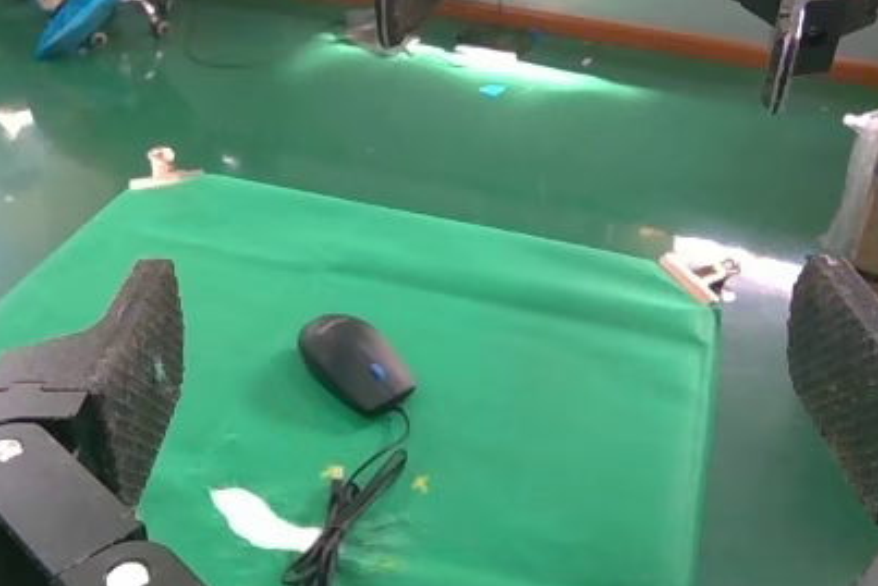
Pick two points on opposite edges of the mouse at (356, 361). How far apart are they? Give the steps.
True span ≈ 5.9 cm
Edges: (327, 391), (383, 335)
Span in the image = sqrt((383 - 327)^2 + (391 - 335)^2) = 79 px
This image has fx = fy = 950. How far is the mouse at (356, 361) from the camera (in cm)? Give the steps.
Depth = focal length * true span / span in the image = 950 * 5.9 / 79 = 70.9 cm
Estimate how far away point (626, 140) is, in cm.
235.1
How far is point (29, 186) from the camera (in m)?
2.06
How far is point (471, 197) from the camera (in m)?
2.11
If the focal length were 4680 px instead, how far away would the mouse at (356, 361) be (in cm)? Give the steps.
Depth = focal length * true span / span in the image = 4680 * 5.9 / 79 = 349.5 cm
